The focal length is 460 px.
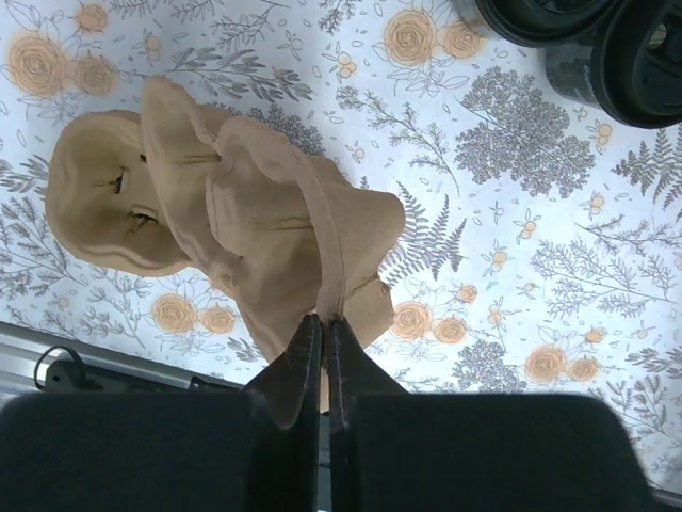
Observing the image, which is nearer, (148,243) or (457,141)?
(148,243)

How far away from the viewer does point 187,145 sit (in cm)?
23.3

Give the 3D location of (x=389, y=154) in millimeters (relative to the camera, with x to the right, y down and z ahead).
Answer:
(39, -83, 375)

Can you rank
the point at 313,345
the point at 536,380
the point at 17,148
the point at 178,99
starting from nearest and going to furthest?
the point at 313,345 < the point at 178,99 < the point at 17,148 < the point at 536,380

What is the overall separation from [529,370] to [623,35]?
30.8 cm

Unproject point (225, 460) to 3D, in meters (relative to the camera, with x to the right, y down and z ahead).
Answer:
(-0.009, 0.016, 0.036)

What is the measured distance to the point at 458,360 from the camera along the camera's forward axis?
1.457 ft

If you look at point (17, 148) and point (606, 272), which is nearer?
point (17, 148)

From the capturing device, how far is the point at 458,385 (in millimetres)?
454

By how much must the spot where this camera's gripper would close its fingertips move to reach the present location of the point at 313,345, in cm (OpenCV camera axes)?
(-0.3, 0.2, -3.5)

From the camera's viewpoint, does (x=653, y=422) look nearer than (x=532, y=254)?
No

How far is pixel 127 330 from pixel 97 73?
0.716 feet

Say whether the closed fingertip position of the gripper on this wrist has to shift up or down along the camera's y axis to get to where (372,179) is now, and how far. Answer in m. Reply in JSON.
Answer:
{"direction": "up", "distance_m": 0.083}

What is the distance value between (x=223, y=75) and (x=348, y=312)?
0.266 meters

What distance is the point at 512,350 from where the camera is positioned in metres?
0.444

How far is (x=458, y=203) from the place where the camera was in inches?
15.42

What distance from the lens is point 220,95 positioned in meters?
0.353

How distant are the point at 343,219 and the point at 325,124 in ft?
0.798

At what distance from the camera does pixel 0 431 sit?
3.2 centimetres

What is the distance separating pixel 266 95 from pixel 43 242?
0.228m

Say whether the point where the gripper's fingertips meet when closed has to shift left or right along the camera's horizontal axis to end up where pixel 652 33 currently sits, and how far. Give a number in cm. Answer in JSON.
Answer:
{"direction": "right", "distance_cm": 17.5}

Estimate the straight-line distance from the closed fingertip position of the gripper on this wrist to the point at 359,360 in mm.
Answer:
48

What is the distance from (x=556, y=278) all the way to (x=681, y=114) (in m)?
0.180

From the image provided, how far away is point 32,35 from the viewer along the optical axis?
33.1cm

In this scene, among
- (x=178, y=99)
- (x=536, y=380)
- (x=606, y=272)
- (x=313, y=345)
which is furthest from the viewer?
(x=536, y=380)

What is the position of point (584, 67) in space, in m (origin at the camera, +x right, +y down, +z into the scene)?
(0.179, -0.138, 0.337)

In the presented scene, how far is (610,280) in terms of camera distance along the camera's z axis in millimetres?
424
